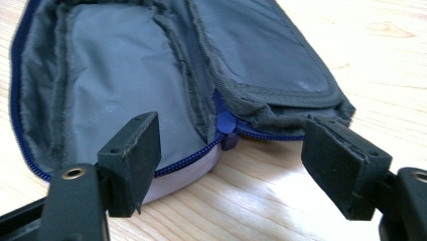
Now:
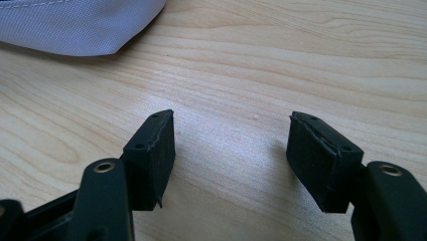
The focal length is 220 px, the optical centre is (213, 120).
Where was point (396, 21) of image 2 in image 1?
out of view
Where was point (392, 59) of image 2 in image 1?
out of view
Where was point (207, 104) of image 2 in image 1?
out of view
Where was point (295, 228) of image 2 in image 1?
out of view
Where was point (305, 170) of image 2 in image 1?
on the gripper
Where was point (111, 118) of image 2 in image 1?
out of view
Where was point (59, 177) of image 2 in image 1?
out of view
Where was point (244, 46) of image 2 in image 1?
out of view
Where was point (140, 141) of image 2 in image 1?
on the gripper
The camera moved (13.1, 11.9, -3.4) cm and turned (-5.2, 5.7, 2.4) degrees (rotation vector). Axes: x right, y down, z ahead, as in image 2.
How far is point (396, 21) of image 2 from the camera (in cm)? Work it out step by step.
Same point in image 1: out of view, so can't triangulate
Depth ≈ 15.7 cm
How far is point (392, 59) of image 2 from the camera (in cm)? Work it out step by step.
Same point in image 1: out of view, so can't triangulate
Depth ≈ 13.9 cm
